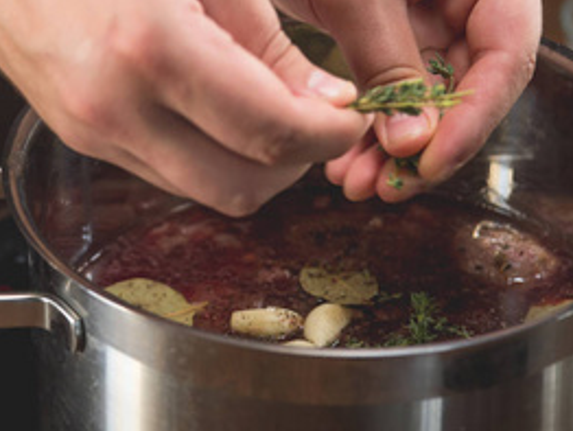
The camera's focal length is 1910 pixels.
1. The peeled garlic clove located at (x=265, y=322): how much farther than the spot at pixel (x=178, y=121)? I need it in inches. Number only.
4.3
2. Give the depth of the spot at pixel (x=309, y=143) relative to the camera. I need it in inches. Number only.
23.3
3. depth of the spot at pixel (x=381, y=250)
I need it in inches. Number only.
29.9
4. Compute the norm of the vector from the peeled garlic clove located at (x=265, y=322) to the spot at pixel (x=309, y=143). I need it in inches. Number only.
5.2
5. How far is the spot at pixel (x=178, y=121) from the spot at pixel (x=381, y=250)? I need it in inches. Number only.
7.4
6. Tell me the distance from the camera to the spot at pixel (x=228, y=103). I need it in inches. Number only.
22.5
